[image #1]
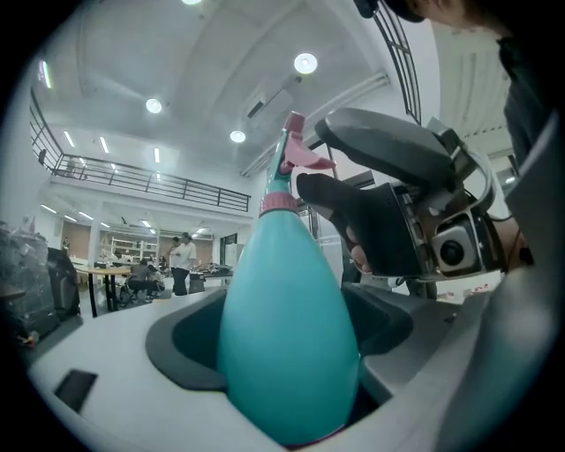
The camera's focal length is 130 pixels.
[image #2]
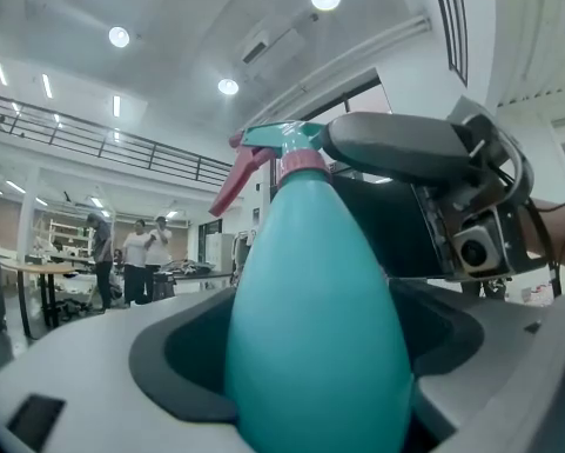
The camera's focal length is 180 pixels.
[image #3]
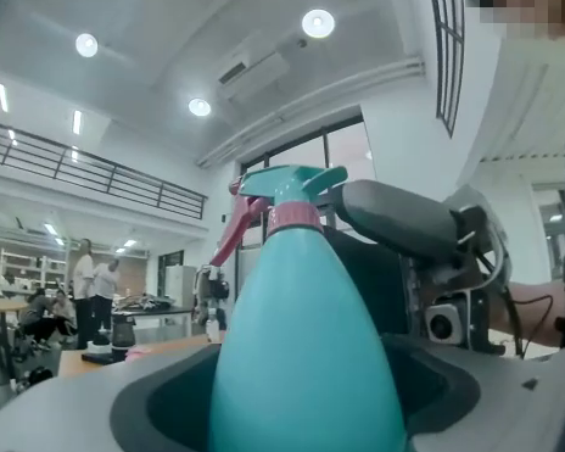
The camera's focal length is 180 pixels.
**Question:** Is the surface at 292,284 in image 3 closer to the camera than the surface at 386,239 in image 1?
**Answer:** Yep.

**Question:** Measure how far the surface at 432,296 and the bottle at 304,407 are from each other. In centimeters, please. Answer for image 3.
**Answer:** 11.2 cm.

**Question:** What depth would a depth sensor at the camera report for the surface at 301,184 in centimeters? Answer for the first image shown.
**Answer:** 10.6 cm.

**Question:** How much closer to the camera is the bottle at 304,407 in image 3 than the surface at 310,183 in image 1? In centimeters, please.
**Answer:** 6.5 cm.

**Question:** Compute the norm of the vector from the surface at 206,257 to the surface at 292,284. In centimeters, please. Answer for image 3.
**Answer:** 486.1 cm.

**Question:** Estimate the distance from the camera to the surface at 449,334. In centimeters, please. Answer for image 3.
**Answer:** 7.8 cm.

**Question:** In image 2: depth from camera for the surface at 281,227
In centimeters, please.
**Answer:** 7.0 cm.

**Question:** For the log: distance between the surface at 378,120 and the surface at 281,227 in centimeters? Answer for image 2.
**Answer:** 7.4 cm.

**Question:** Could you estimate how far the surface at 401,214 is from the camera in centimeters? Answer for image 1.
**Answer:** 8.0 cm.

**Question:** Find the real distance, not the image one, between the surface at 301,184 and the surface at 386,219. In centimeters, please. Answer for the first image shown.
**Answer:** 7.2 cm.

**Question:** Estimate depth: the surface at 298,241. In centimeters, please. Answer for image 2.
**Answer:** 6.4 cm.

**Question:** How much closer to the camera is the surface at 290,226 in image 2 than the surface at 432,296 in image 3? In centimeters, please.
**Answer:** 2.6 cm.

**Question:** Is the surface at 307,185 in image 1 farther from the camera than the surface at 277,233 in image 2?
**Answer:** Yep.

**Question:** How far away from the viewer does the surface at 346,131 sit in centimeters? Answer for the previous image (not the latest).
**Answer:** 7.7 cm.

